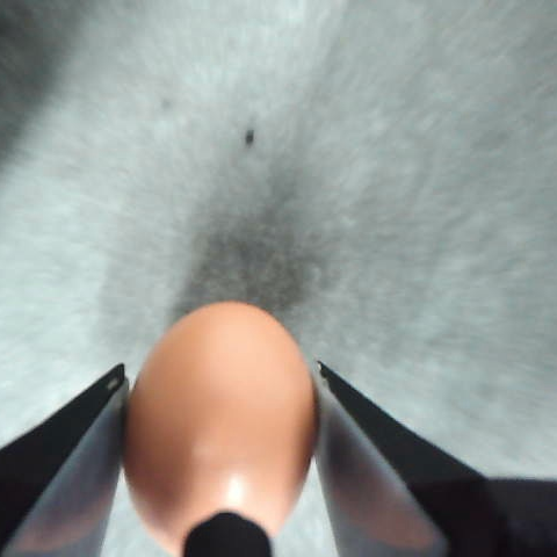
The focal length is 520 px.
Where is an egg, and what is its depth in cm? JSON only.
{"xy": [222, 424], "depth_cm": 9.6}
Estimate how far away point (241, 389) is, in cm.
10.0
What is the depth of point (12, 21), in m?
0.145
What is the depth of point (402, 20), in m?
0.135
